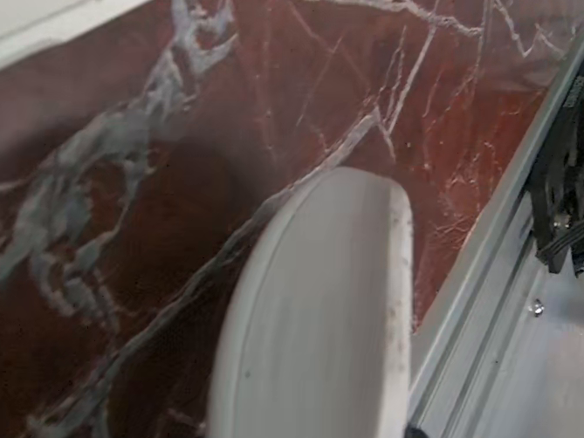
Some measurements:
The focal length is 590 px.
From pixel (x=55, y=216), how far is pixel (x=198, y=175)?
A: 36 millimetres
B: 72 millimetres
A
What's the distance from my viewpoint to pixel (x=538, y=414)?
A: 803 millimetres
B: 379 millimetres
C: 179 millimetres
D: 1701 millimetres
B
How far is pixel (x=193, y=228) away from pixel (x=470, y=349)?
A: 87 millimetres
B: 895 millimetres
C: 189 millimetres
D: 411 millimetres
C
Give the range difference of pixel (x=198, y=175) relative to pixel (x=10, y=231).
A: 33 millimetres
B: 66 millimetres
A
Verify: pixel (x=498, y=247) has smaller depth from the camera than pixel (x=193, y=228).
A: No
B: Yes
A
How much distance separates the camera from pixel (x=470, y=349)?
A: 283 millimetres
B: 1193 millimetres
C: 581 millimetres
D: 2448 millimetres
A
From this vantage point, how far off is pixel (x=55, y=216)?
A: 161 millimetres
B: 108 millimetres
B
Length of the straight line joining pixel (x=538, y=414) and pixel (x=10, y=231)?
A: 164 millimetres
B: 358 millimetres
B
